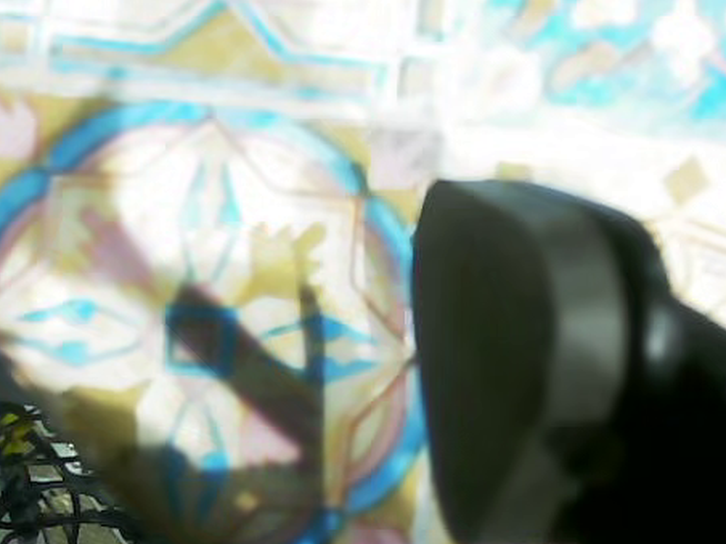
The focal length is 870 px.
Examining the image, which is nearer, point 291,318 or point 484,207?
point 484,207

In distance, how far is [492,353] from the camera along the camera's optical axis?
8.4 centimetres

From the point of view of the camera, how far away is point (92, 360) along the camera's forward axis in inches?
5.86

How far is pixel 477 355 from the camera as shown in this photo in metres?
0.087

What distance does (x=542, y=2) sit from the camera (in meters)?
0.181

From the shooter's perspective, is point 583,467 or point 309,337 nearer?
point 583,467

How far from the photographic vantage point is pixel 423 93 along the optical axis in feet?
0.567

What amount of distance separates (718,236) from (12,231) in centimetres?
13.6

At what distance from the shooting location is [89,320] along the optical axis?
149 millimetres

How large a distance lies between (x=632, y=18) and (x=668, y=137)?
0.025m

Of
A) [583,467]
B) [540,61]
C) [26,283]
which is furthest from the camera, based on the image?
[540,61]

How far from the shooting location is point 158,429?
0.497 feet

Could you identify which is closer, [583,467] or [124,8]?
[583,467]

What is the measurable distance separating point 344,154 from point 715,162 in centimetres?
7.4

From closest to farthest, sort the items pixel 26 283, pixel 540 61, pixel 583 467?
pixel 583 467, pixel 26 283, pixel 540 61

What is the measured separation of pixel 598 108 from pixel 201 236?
0.082m

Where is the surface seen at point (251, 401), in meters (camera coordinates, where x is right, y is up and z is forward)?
(-0.020, -0.024, 0.157)

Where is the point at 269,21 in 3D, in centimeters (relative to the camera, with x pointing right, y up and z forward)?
(-1.8, 4.7, 16.5)

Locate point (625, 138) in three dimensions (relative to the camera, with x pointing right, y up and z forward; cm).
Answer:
(4.9, 2.6, 18.4)

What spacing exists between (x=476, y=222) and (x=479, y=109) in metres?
0.092

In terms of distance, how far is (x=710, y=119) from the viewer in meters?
0.189

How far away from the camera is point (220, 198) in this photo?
0.521 ft
